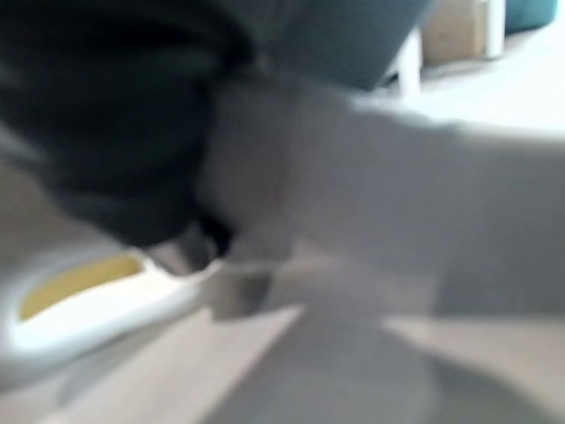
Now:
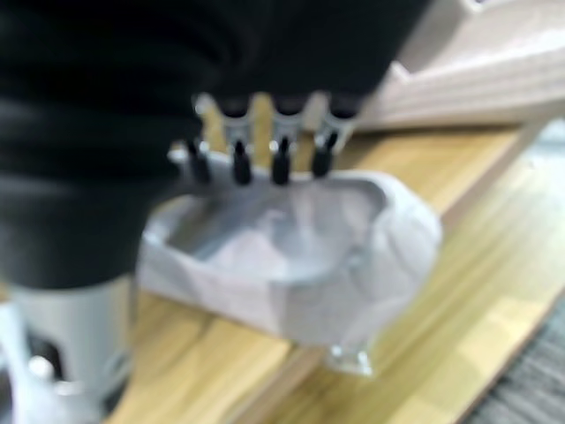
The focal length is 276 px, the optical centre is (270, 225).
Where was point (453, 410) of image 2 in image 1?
out of view
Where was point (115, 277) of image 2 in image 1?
on the gripper
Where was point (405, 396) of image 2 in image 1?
out of view
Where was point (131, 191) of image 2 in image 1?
on the gripper
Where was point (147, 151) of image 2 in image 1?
on the gripper
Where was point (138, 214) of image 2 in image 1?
on the gripper
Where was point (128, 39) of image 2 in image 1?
on the gripper
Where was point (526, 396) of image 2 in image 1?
out of view
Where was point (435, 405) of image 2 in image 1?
out of view
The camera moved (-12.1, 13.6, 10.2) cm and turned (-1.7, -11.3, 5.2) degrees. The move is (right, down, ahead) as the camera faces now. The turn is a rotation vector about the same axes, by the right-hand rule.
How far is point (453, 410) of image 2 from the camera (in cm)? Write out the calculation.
Match in image 1: out of view, so can't triangulate
Estimated depth ≈ 23.7 cm
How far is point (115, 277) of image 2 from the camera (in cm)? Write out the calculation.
Match in image 1: it moves with the camera, so can't triangulate
Estimated depth ≈ 6.7 cm
